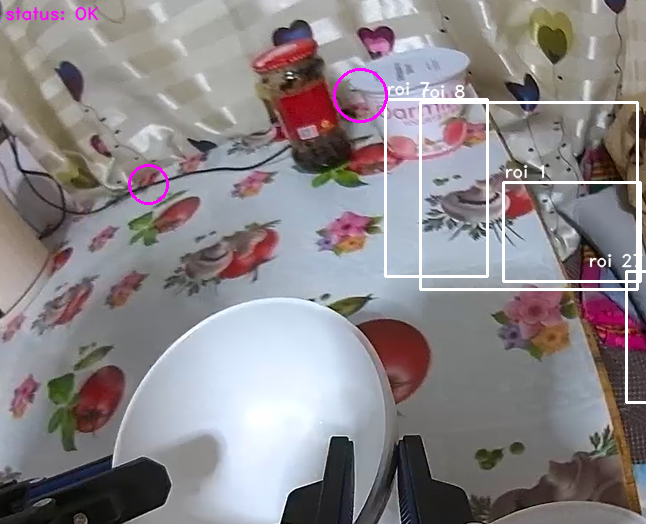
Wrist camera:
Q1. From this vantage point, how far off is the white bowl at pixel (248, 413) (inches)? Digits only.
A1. 6.7

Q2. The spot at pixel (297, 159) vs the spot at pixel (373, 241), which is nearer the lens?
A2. spot at pixel (373, 241)

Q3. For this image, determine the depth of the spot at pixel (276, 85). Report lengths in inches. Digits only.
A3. 15.4

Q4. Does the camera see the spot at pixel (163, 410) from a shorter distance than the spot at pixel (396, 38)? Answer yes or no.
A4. Yes

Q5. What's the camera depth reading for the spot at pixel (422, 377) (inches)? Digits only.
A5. 9.5

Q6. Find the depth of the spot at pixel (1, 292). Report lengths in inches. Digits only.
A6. 19.7

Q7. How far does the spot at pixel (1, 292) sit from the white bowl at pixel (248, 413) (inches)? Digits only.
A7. 21.3

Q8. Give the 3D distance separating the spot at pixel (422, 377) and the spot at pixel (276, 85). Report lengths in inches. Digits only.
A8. 11.7

